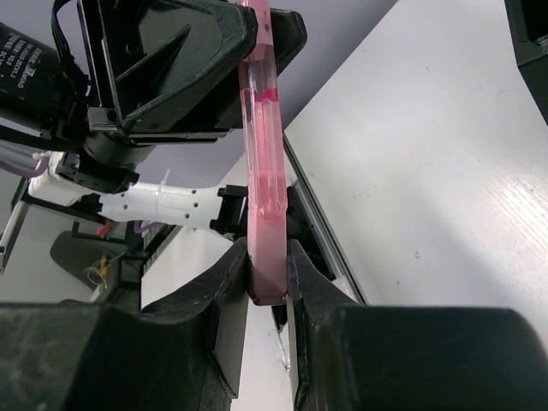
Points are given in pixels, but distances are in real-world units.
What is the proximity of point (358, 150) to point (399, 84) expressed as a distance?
0.377 ft

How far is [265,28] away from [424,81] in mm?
421

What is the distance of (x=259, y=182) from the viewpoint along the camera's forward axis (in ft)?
0.392

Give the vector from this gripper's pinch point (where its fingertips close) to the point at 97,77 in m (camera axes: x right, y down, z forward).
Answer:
(-0.086, -0.082, 0.017)

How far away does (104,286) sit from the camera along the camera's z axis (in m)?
2.509

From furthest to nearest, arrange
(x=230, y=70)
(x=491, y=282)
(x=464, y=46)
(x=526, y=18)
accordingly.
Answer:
(x=464, y=46) > (x=491, y=282) > (x=526, y=18) > (x=230, y=70)

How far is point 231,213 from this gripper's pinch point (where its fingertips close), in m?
0.300

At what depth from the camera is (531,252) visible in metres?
0.310

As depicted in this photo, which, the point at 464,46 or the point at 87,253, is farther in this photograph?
the point at 87,253

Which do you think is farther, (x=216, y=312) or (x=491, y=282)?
(x=491, y=282)

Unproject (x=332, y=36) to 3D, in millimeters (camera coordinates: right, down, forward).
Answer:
(96, -313, 628)

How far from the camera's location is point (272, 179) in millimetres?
121

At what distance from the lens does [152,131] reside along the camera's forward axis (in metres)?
0.162

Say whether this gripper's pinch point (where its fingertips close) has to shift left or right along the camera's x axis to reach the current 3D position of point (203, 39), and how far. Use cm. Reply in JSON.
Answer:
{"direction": "left", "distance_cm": 2.4}

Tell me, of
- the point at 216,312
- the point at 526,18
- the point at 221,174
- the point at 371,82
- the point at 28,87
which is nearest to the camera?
the point at 216,312

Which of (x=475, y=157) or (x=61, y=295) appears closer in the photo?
(x=475, y=157)

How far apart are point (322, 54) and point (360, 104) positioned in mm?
166

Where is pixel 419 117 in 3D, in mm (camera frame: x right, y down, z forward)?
(188, -116, 454)

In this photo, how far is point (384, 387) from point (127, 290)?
9.341 ft

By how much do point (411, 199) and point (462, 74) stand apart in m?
0.176

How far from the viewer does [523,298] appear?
30.2cm

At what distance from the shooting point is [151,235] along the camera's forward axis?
41.10 inches

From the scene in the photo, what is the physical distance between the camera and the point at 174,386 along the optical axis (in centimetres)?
4.3

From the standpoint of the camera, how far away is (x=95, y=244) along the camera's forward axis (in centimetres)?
250.0

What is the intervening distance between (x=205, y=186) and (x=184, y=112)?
67.3 cm

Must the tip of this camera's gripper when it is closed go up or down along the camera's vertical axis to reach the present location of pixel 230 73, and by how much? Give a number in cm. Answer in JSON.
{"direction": "up", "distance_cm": 7.2}

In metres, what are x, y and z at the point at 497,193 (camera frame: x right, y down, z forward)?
(0.227, -0.010, 0.349)
